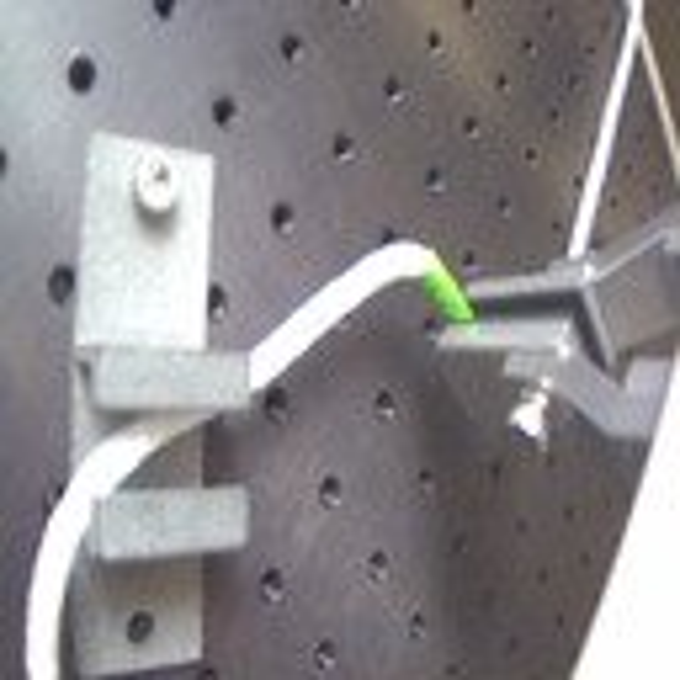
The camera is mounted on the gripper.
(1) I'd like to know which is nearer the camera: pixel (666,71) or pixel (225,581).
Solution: pixel (225,581)
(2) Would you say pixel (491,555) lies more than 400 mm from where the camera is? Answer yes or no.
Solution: no
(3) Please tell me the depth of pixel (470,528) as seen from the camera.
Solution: 181 mm
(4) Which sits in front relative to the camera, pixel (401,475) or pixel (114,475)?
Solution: pixel (114,475)
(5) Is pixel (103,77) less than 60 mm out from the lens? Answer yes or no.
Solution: no
